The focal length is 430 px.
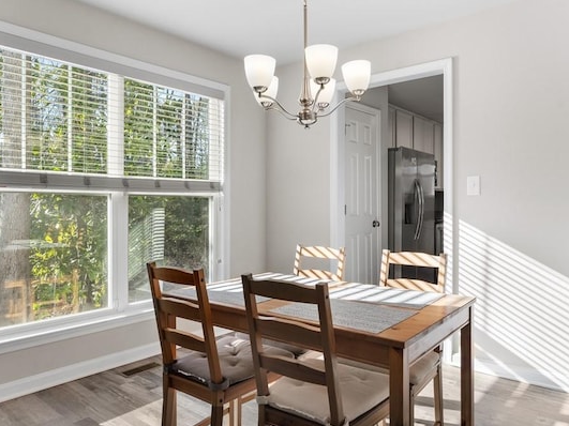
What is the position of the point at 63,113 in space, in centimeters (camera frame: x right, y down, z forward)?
(-146, -66, 289)

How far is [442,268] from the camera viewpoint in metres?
2.26

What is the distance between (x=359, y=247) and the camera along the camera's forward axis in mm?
4202

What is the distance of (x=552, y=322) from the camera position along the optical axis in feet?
8.79

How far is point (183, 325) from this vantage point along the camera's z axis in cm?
364

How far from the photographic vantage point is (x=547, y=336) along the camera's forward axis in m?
2.70

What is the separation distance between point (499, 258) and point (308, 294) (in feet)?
6.86

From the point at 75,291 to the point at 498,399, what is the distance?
112 inches

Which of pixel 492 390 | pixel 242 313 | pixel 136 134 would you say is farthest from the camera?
pixel 136 134

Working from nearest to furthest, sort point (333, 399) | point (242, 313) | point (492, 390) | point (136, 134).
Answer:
1. point (333, 399)
2. point (242, 313)
3. point (492, 390)
4. point (136, 134)

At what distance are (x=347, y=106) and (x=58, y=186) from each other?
8.31 feet

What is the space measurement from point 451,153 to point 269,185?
1.84 meters

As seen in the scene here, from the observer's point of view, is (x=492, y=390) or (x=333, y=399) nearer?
(x=333, y=399)

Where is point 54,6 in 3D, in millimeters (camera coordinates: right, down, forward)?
(-1495, -1342, 2835)

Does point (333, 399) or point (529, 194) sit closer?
point (333, 399)

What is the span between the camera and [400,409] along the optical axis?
1426 millimetres

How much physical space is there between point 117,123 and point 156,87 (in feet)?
1.58

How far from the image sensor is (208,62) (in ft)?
12.4

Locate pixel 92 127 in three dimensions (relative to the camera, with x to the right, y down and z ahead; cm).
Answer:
(-134, -60, 304)

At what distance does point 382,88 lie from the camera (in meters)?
4.63

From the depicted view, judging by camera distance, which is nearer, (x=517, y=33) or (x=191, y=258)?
(x=517, y=33)

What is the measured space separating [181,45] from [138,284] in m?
1.98

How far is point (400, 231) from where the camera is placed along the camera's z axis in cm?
474
